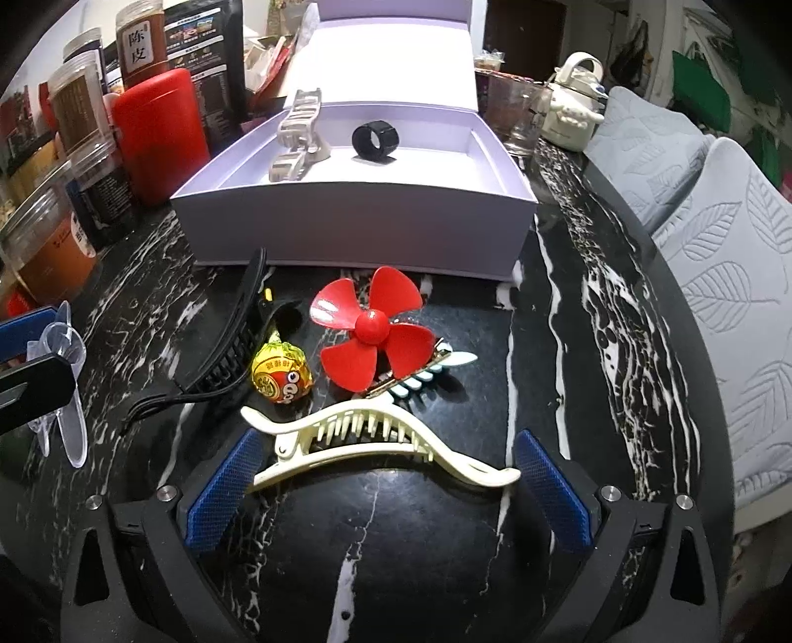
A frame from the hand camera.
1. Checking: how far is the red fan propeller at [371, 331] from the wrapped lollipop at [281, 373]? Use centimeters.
roughly 4.0 centimetres
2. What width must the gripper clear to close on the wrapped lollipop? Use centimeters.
roughly 2.7 centimetres
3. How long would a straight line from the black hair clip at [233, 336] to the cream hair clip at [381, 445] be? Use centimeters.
roughly 8.0 centimetres
